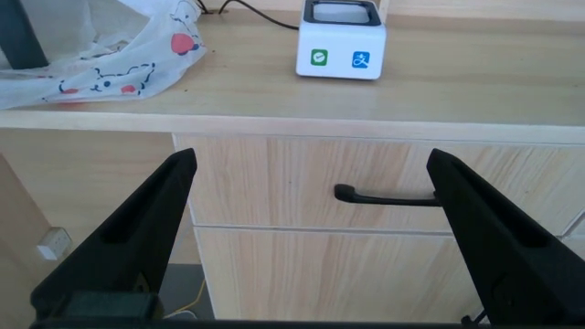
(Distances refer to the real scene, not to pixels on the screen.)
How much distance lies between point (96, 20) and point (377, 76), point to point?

0.400 m.

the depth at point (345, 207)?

0.314 m.

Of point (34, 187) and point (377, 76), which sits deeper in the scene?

Point (34, 187).

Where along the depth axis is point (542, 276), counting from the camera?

0.069 m.

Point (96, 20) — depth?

0.416 m.

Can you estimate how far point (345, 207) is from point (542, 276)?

0.245 m.

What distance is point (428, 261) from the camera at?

0.375 m.

